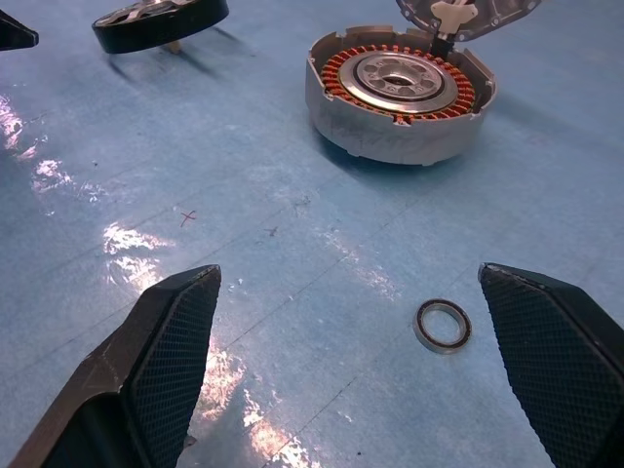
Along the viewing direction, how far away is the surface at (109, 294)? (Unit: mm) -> 146 millimeters.
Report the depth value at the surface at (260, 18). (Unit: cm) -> 31.0 centimeters.
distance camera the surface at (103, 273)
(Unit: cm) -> 15.2 centimeters.
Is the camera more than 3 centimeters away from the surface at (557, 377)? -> Yes.
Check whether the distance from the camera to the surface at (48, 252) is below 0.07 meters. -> No.
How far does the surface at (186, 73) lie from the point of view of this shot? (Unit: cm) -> 25.0 centimeters.
